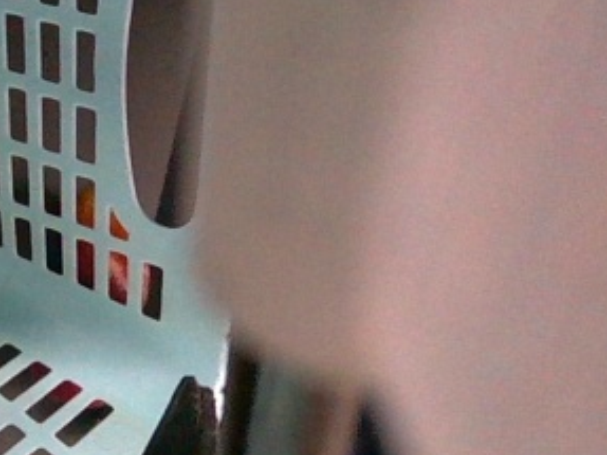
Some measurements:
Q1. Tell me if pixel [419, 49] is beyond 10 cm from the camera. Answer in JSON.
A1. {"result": false}

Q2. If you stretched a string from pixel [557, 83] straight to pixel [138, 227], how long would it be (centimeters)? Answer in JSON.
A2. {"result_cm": 22.0}

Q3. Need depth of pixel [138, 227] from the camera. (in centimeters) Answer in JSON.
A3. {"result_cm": 29.0}

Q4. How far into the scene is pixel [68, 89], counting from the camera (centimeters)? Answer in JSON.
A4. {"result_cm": 27.7}

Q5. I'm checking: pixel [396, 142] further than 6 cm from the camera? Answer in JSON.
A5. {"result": true}

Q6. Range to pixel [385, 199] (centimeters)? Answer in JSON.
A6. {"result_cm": 7.7}

